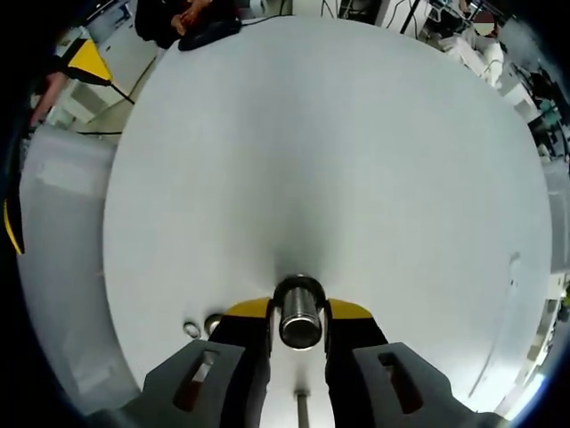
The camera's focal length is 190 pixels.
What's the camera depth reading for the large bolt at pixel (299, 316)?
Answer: 7.2cm
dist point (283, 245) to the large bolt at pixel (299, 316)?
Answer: 6.9cm
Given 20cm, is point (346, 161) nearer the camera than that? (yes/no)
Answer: Yes
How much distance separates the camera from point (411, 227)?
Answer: 13.7cm
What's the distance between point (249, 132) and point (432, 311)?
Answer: 23.7cm
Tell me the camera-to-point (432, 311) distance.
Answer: 12.7cm
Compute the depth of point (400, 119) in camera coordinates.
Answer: 15.1cm
